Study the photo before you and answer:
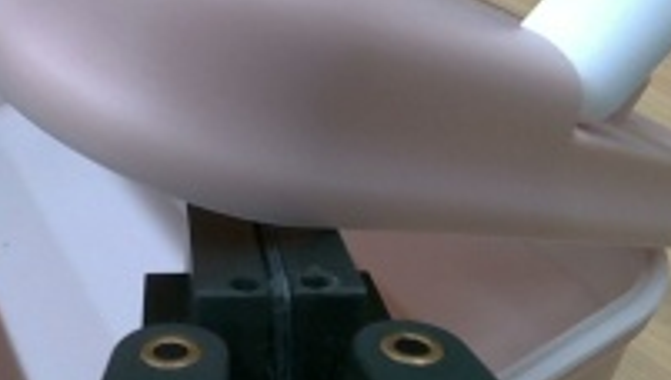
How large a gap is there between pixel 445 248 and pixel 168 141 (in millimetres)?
145

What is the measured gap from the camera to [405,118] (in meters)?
0.08

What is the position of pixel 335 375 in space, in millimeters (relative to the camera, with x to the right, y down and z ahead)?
(0, 20, 80)

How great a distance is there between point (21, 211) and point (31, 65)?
0.538 feet

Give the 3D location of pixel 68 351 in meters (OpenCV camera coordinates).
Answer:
(-0.071, 0.043, 0.184)

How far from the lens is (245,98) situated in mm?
75

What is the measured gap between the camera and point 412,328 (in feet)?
0.25

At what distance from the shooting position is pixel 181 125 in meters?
0.07

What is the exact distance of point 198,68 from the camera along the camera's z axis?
73 mm

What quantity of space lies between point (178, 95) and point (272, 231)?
24 mm

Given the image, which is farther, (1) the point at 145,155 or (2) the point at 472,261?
(2) the point at 472,261

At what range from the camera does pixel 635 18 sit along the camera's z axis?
9.8cm

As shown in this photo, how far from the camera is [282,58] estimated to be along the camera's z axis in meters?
0.07

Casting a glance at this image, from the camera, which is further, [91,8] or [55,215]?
[55,215]

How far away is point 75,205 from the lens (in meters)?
0.23

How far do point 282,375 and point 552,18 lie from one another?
0.192 ft

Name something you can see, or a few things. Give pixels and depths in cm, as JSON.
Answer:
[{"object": "lid", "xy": [232, 48], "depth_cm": 7.2}]
